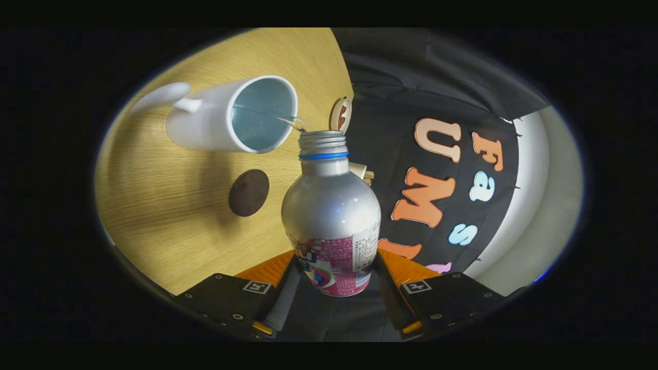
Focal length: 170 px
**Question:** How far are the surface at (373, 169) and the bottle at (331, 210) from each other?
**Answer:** 82.2 cm or so.

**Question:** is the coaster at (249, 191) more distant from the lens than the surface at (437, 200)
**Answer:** Nope

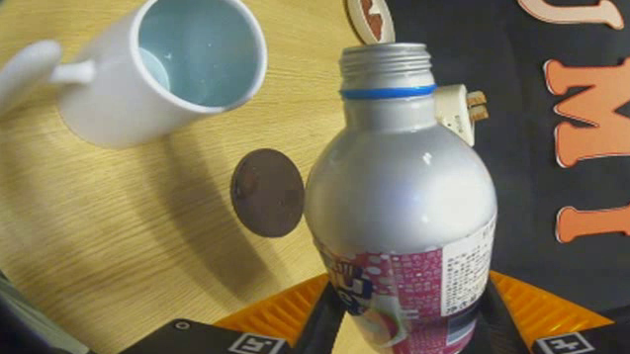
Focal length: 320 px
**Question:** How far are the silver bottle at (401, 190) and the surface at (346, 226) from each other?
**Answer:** 2.2 cm or so.

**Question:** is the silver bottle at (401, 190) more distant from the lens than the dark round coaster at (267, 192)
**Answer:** Nope

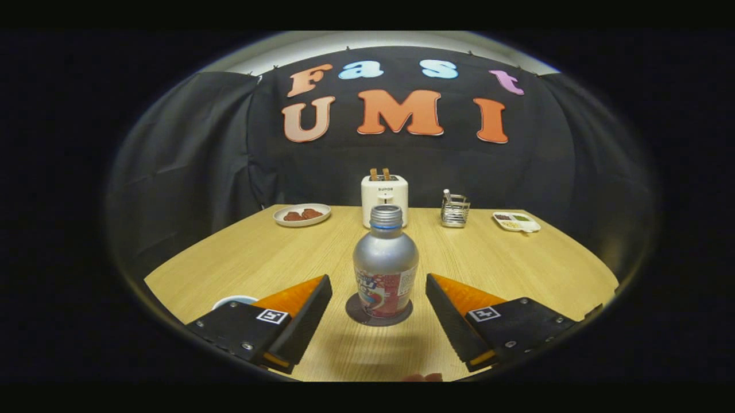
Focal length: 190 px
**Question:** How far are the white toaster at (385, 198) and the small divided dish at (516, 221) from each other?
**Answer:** 48.3 cm or so.

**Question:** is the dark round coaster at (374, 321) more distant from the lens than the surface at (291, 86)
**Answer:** Nope

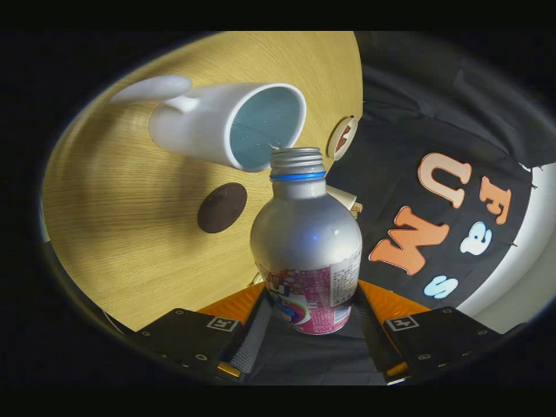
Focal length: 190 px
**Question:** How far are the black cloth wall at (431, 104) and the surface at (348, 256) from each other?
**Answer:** 105.8 cm or so.

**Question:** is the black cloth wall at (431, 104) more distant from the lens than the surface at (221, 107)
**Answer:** Yep

